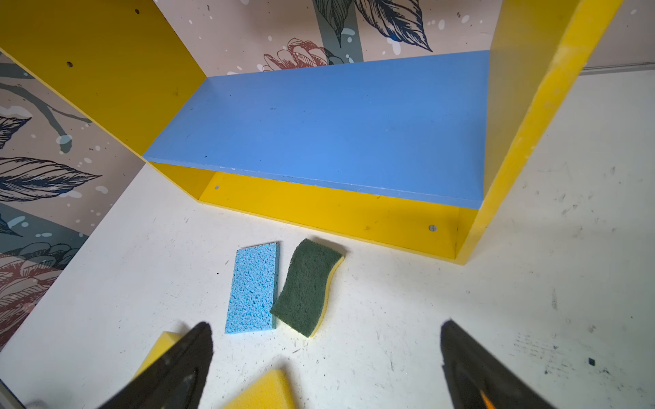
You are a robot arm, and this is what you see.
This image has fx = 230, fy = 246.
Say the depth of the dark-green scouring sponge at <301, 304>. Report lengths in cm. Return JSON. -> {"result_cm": 31}
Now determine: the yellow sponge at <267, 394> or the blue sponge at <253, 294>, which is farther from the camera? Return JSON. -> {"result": "blue sponge"}
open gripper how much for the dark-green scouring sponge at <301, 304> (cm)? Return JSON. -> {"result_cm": 7}
